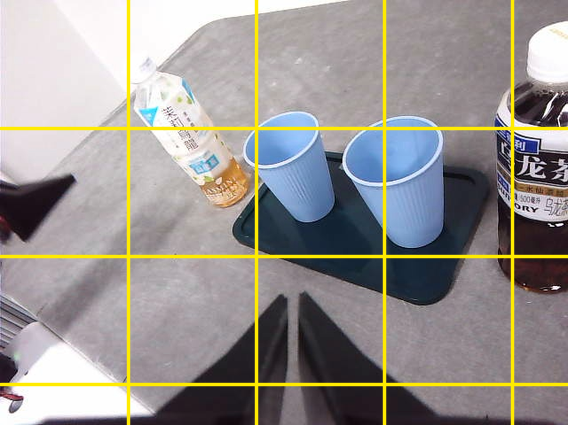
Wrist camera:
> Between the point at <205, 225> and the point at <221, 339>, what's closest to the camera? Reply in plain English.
Of the point at <221, 339> and the point at <205, 225>, the one nearer the lens is the point at <221, 339>.
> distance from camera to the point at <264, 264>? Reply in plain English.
In camera coordinates, the point at <264, 264> has a depth of 454 millimeters.
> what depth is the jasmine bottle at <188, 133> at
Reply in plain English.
Relative to the camera, the jasmine bottle at <188, 133> sits at a depth of 455 millimeters.
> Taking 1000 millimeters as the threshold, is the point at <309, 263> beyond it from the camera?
no
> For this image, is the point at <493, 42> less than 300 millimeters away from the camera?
no
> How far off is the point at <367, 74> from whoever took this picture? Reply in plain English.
The camera is separated from the point at <367, 74> by 615 millimeters.
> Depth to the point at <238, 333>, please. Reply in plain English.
Relative to the camera, the point at <238, 333> sits at a depth of 410 millimeters.
